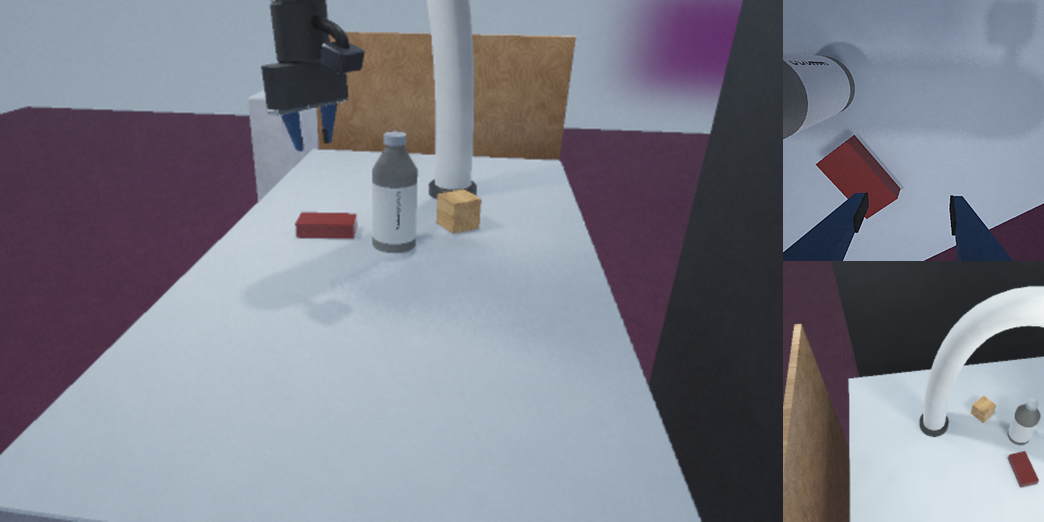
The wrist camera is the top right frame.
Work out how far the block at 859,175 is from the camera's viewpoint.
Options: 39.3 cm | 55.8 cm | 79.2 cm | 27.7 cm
27.7 cm
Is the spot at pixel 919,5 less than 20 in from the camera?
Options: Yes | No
Yes
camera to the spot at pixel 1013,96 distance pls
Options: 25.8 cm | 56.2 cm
25.8 cm
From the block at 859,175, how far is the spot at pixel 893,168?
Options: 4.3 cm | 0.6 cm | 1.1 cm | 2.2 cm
4.3 cm
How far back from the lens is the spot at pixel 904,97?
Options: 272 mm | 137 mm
272 mm
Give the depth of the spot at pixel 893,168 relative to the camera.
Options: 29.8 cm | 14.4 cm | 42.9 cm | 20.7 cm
29.8 cm
